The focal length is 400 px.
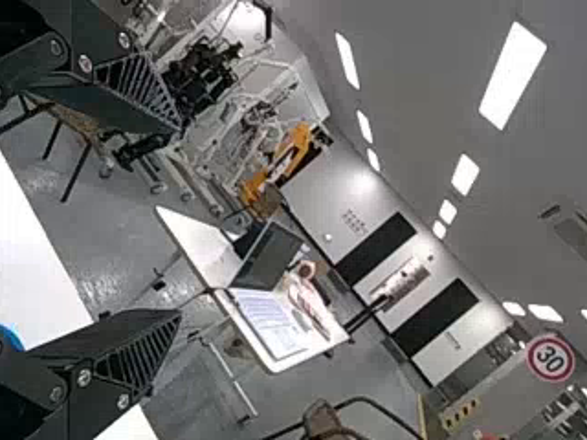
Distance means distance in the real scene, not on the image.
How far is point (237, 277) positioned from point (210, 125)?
4.654 meters

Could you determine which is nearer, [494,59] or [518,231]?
[494,59]

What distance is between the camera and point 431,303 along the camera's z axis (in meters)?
8.329

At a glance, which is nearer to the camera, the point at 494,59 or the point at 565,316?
the point at 494,59

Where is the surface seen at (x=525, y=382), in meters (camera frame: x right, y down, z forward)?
(4.165, 2.920, 6.861)

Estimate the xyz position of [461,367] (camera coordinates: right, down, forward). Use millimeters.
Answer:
(3634, 3200, 8382)

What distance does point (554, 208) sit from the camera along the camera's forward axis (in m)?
3.635

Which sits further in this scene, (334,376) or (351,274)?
(351,274)

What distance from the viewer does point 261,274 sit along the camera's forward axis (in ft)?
4.250

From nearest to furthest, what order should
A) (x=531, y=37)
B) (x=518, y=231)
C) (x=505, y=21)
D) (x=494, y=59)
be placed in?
(x=531, y=37) → (x=505, y=21) → (x=494, y=59) → (x=518, y=231)

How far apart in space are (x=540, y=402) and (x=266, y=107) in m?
6.823

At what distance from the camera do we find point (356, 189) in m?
8.263

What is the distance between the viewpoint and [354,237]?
8.244 meters

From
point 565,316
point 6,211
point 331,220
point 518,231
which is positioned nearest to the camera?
point 6,211

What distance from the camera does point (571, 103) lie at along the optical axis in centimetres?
254.8

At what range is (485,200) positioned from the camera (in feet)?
17.046

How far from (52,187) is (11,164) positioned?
220 millimetres

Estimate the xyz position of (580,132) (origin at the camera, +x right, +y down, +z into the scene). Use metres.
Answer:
(2.031, -0.618, 2.671)

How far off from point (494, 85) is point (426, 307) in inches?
244.64

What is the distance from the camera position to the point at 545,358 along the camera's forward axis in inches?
159.01

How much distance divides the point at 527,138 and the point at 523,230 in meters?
1.928

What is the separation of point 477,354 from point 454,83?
267.23 inches

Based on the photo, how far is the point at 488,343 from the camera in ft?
27.526
